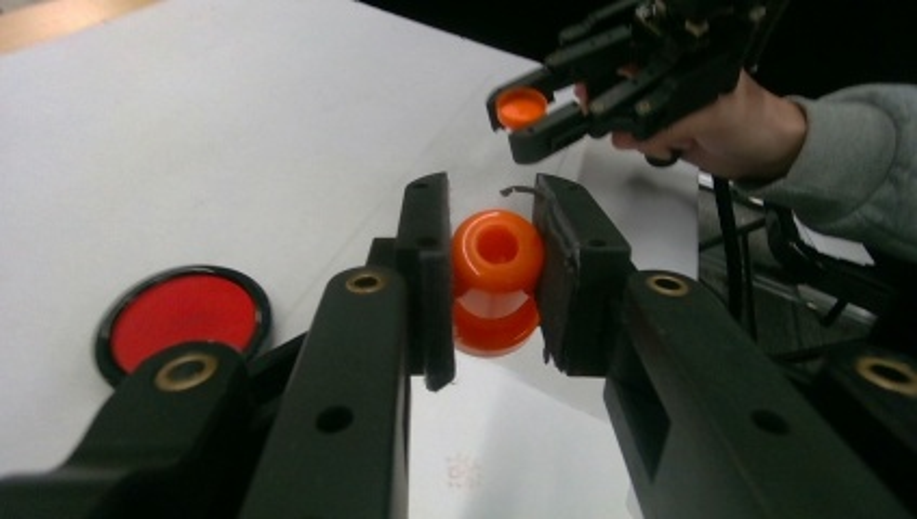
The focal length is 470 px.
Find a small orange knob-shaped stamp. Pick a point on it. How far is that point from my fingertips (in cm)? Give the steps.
Where the fingertips would meet: pixel (479, 239), depth ≈ 10.8 cm
Small orange knob-shaped stamp: pixel (498, 249), depth ≈ 9.9 cm
Forward = object depth − fingertip depth = 9.9 − 10.8 = -0.9 cm
Right of the fingertips ≈ 0.4 cm
Down from the fingertips ≈ 0.3 cm
Distance = √(forward² + right² + down²) = √((-0.9)² + 0.4² + 0.3²) = 1.0 cm
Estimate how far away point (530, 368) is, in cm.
23.2
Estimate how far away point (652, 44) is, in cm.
25.1
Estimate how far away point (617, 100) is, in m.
0.236
